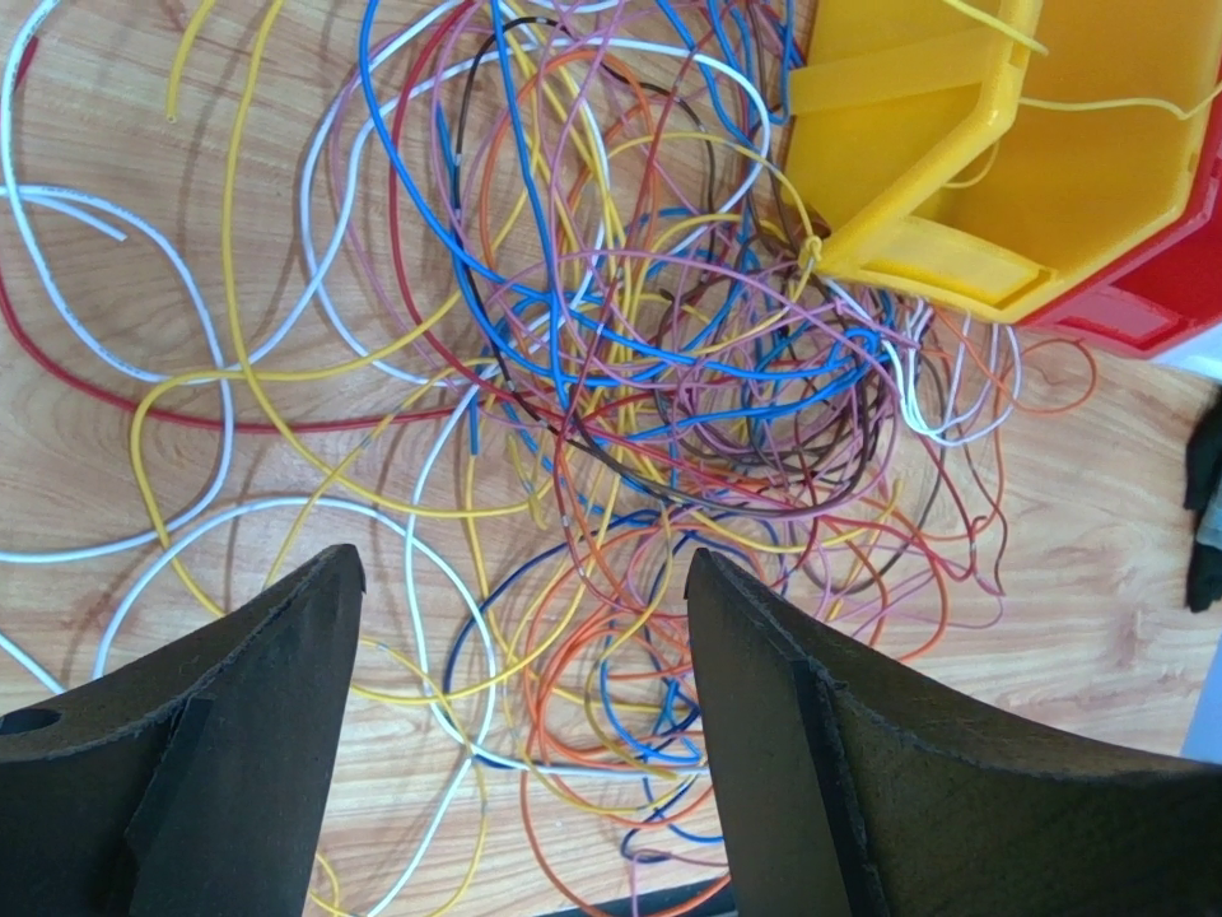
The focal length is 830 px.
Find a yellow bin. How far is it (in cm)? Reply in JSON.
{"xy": [982, 195], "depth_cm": 31.4}
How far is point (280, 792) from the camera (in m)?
0.099
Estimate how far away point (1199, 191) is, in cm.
27.1
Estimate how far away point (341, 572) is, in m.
0.131
